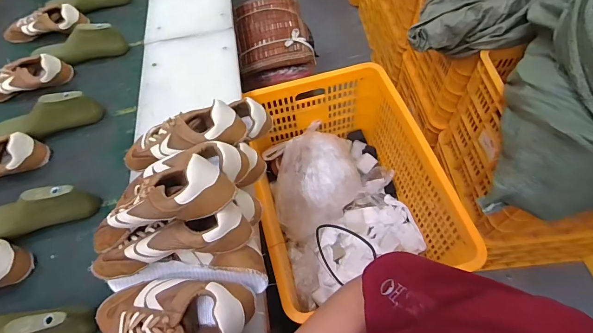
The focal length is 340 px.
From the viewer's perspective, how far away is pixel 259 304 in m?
0.57

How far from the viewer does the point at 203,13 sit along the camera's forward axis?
3.152ft

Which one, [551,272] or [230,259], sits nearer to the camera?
[230,259]

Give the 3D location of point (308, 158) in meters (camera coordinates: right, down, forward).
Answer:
(0.034, -0.022, 0.963)

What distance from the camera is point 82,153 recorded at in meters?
0.83

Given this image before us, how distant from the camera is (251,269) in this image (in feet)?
1.64

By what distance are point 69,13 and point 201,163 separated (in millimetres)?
890

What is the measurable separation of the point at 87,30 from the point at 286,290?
33.58 inches

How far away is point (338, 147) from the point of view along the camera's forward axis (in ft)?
3.22

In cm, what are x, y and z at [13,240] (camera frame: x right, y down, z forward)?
(-54.7, 14.2, 66.4)

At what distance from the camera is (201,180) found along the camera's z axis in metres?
0.45

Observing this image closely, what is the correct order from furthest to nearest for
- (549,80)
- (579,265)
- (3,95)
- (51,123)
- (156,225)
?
(579,265), (3,95), (51,123), (549,80), (156,225)

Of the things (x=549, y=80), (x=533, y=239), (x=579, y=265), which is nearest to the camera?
(x=549, y=80)

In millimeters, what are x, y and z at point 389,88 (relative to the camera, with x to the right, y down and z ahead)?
(250, -210, 894)

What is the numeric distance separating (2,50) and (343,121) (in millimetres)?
1091

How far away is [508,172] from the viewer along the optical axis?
2.145ft

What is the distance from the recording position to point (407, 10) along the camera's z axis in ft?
4.32

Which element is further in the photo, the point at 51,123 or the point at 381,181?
the point at 381,181

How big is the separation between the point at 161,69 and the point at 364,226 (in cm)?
70.5

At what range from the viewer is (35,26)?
3.296 ft

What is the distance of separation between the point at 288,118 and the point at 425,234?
523mm

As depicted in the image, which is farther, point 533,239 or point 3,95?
point 533,239

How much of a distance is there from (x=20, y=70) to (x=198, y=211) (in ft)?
2.58
